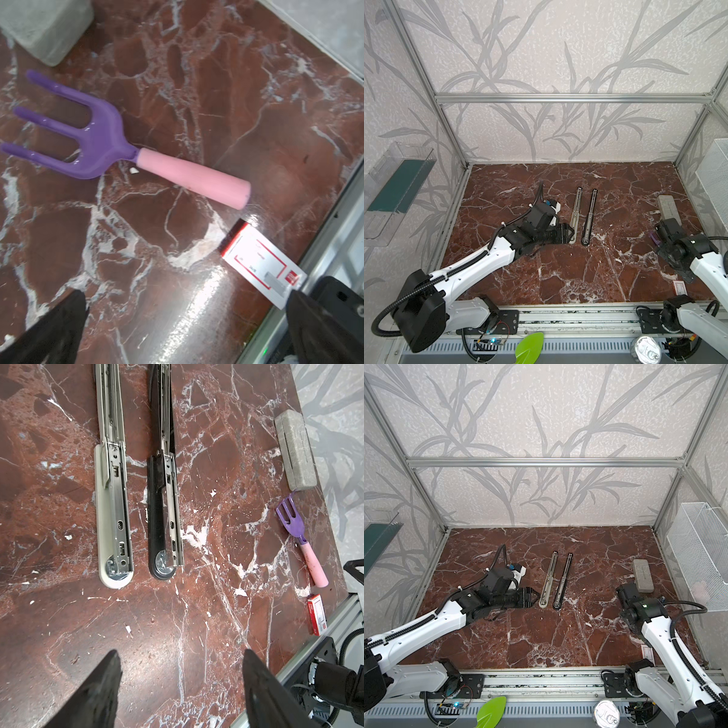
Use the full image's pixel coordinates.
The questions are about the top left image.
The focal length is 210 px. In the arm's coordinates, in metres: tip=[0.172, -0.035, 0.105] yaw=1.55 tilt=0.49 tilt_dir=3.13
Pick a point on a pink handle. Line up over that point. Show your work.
Pink handle: pixel (194, 178)
Going straight down, the gripper lands at: (182, 241)
Gap right in the image ≈ 0.011 m
Gap up in the image ≈ 0.055 m
Image right, in the arm's axes = (cos(yaw), sin(yaw)) = (cos(1.55), sin(1.55)) = (0.021, 1.000)
Image up, in the arm's axes = (-sin(yaw), cos(yaw)) = (-1.000, 0.021)
Move = gap right × image right + gap up × image up = 0.011 × (0.021, 1.000) + 0.055 × (-1.000, 0.021) = (-0.055, 0.012) m
Goal = tip + move = (0.172, -0.035) + (-0.055, 0.012) = (0.117, -0.023) m
Distance to move = √((-0.055)² + 0.012²) = 0.056 m
Lined up before the move (within 0.02 m)? 0.056 ≥ 0.02, so no
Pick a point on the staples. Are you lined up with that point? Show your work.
Staples: pixel (263, 263)
Going straight down, the gripper lands at: (182, 241)
Gap right in the image ≈ 0.074 m
Gap up in the image ≈ -0.016 m
Image right, in the arm's axes = (cos(yaw), sin(yaw)) = (cos(1.55), sin(1.55)) = (0.021, 1.000)
Image up, in the arm's axes = (-sin(yaw), cos(yaw)) = (-1.000, 0.021)
Move = gap right × image right + gap up × image up = 0.074 × (0.021, 1.000) + (-0.016) × (-1.000, 0.021) = (0.018, 0.074) m
Goal = tip + move = (0.172, -0.035) + (0.018, 0.074) = (0.190, 0.039) m
Distance to move = √(0.018² + 0.074²) = 0.076 m
Lined up (within 0.02 m)? 0.076 ≥ 0.02, so no
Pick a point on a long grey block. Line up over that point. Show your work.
Long grey block: pixel (42, 25)
Going straight down, the gripper lands at: (182, 241)
Gap right in the image ≈ -0.109 m
Gap up in the image ≈ 0.168 m
Image right, in the arm's axes = (cos(yaw), sin(yaw)) = (cos(1.55), sin(1.55)) = (0.021, 1.000)
Image up, in the arm's axes = (-sin(yaw), cos(yaw)) = (-1.000, 0.021)
Move = gap right × image right + gap up × image up = -0.109 × (0.021, 1.000) + 0.168 × (-1.000, 0.021) = (-0.170, -0.105) m
Goal = tip + move = (0.172, -0.035) + (-0.170, -0.105) = (0.002, -0.140) m
Distance to move = √((-0.170)² + (-0.105)²) = 0.200 m
Lined up before the move (within 0.02 m)? 0.200 ≥ 0.02, so no
